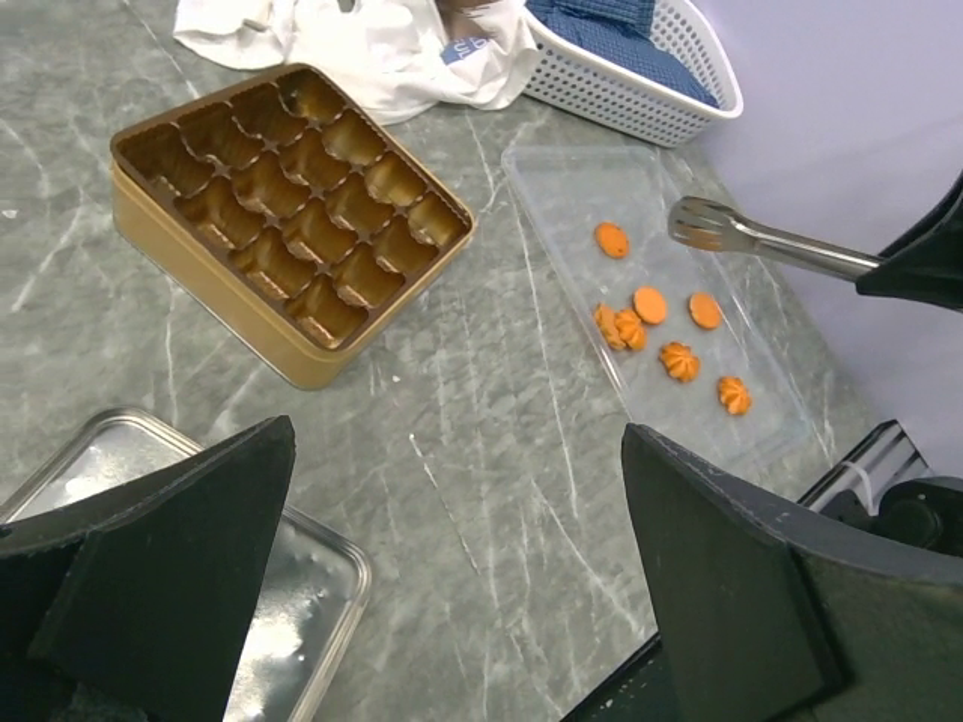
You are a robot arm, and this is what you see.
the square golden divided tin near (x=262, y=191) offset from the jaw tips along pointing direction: 0.262 m
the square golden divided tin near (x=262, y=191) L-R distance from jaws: Left: 0.145 m
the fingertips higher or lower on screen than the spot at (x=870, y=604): Higher
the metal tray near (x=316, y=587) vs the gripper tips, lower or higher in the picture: Lower
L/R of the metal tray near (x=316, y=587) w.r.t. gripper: Left
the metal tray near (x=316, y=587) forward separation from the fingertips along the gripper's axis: 0.036 m
